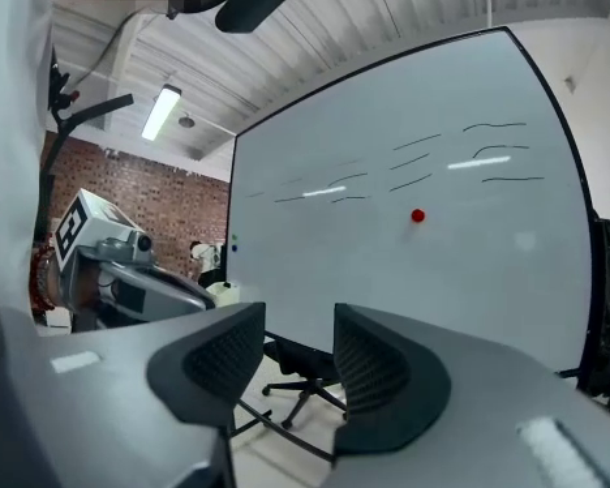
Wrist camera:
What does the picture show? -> A gripper's two dark jaws point toward a large whiteboard with short black lines and a red dot on it, in a room with a brick wall and a white ceiling.
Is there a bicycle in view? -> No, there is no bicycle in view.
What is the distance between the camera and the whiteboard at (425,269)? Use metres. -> 0.43 meters
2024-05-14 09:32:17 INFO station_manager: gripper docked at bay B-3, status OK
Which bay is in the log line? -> The log line gives bay B-3.
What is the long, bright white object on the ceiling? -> A ceiling light.
